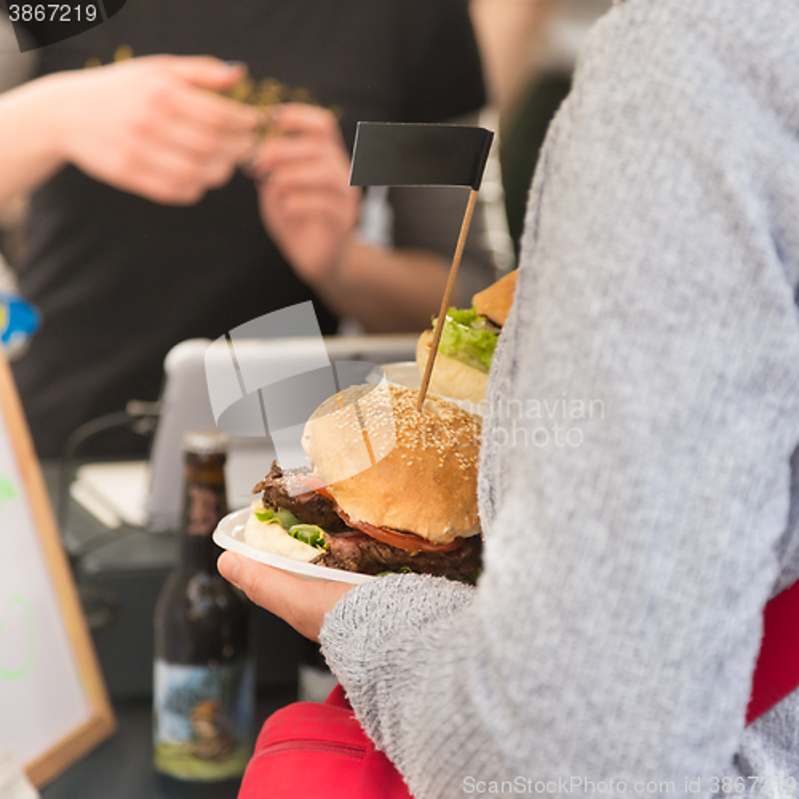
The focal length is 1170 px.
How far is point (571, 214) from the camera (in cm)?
41.2
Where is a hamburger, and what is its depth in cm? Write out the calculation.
Location: (377, 488)
Opposite edges: (250, 515), (475, 469)
Size in the image = √((475 - 250)² + (515 - 469)²) = 230 px
Real size ≈ 11.9 cm
Distance from the camera = focal length · real size / size in the image = 1170 · 11.9 / 230 = 60.5 cm
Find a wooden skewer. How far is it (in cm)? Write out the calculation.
Location: (446, 296)
Opposite edges: (419, 411), (475, 189)
Size in the image = √((475 - 419)² + (411 - 189)²) = 229 px
Real size ≈ 11.1 cm
Distance from the camera = focal length · real size / size in the image = 1170 · 11.1 / 229 = 56.7 cm
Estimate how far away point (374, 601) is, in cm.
49.5
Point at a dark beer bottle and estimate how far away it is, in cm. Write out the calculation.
Location: (202, 638)
Opposite edges: (202, 433), (202, 779)
Size in the image = 779 - 433 = 346 px
Real size ≈ 25.5 cm
Distance from the camera = focal length · real size / size in the image = 1170 · 25.5 / 346 = 86.2 cm
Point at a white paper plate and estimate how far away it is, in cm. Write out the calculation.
Location: (298, 568)
Opposite edges: (216, 528), (366, 582)
Size in the image = √((366 - 216)² + (582 - 528)²) = 159 px
Real size ≈ 8.4 cm
Distance from the camera = focal length · real size / size in the image = 1170 · 8.4 / 159 = 61.8 cm
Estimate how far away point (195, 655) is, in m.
0.859
